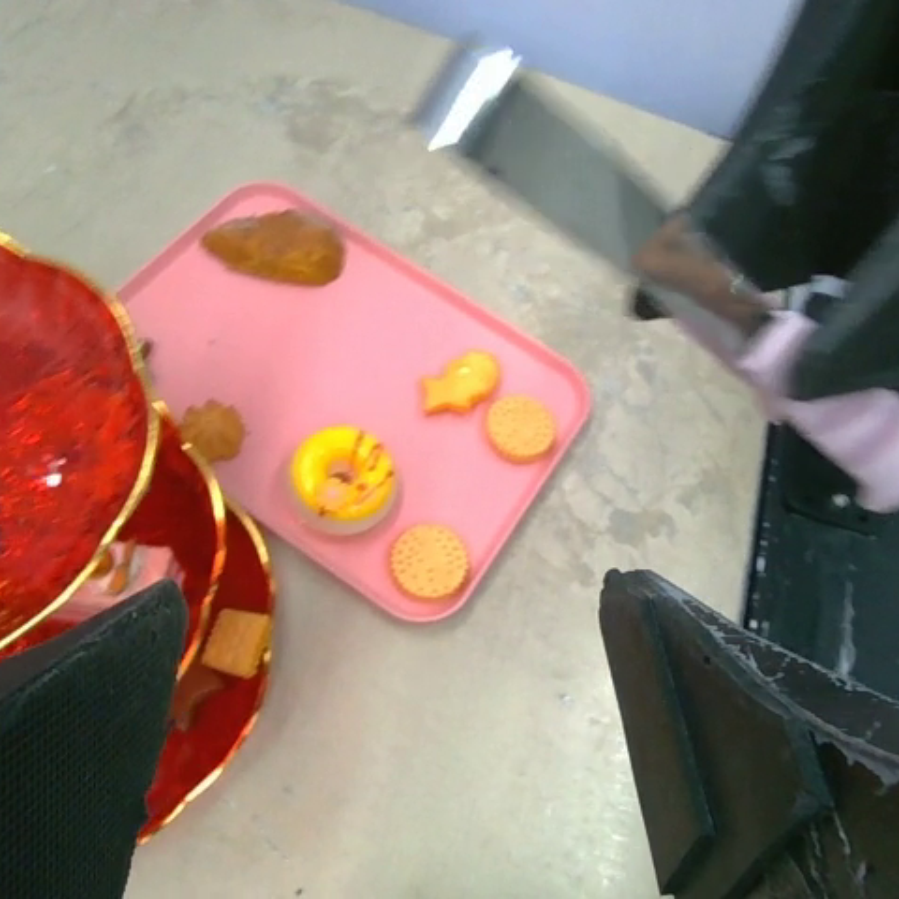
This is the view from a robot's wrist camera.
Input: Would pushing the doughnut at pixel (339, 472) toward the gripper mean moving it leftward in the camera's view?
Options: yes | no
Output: no
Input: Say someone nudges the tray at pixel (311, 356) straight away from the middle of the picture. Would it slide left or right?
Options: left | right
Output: left
